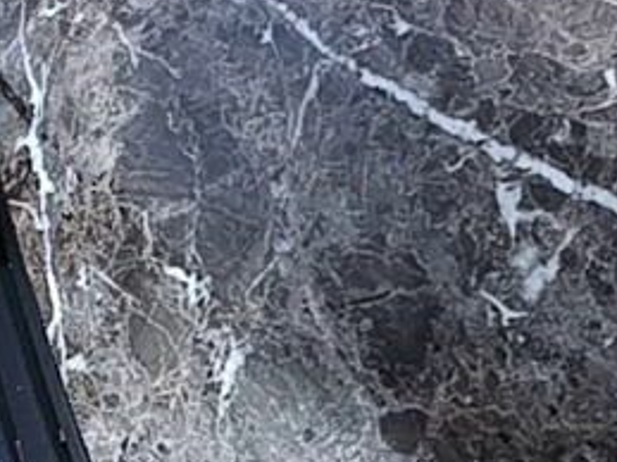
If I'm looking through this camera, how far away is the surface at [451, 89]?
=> As far as I can tell, the surface at [451, 89] is 30 centimeters from the camera.
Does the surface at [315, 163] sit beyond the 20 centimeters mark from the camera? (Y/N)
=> Y
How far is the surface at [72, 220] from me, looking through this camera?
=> In camera coordinates, the surface at [72, 220] has a depth of 40 centimeters.
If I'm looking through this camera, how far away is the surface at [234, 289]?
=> The distance between the camera and the surface at [234, 289] comes out to 32 centimeters.
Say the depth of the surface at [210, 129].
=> The surface at [210, 129] lies at roughly 36 centimeters from the camera.
